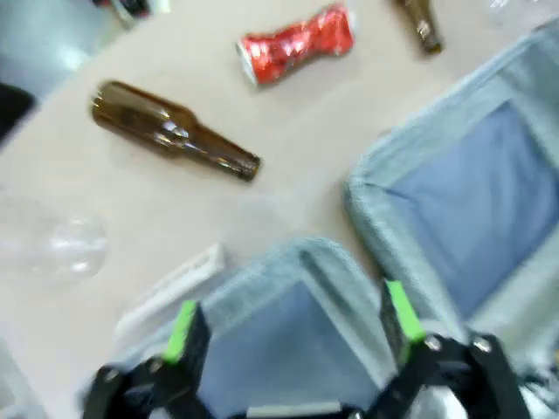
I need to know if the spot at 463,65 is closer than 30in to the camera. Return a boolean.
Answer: true
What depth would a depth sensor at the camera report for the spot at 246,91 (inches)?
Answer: 12.8
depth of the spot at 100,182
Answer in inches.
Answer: 12.5
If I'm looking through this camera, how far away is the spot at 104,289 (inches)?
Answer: 12.0
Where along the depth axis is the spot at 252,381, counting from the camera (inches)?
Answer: 11.2
